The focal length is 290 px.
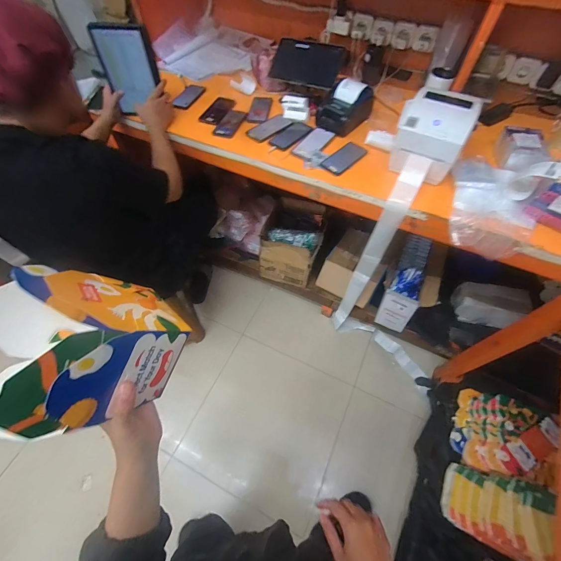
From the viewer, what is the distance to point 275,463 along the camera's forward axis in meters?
1.268

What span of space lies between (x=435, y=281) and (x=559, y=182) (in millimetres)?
514

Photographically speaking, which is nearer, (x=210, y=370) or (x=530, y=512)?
(x=530, y=512)

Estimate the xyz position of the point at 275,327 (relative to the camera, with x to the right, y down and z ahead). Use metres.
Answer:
(-0.027, 0.245, 1.535)

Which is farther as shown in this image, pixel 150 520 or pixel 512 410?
pixel 512 410

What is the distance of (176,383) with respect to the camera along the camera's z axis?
1407 mm

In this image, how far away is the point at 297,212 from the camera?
1.414 m

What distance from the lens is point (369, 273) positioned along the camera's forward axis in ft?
3.552

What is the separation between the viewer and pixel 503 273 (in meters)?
1.247

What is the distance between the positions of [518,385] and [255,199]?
1442mm

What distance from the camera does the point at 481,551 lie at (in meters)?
0.892

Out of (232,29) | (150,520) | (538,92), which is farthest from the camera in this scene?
(232,29)

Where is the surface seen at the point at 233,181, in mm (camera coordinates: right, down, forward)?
(-251, -530, 1556)

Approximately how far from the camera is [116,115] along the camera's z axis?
1.048m

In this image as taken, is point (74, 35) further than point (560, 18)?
Yes

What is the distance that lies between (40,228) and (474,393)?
1.872 meters

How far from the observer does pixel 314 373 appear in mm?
1447

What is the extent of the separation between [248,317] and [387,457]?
88.1cm

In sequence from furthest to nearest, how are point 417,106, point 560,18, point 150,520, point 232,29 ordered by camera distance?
point 232,29, point 560,18, point 417,106, point 150,520

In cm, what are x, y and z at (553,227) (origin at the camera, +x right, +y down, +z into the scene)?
(69.7, -13.5, 74.4)

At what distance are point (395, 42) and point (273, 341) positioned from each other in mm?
1382

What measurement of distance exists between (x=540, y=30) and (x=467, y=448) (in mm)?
1459

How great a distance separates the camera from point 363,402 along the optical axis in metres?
1.342
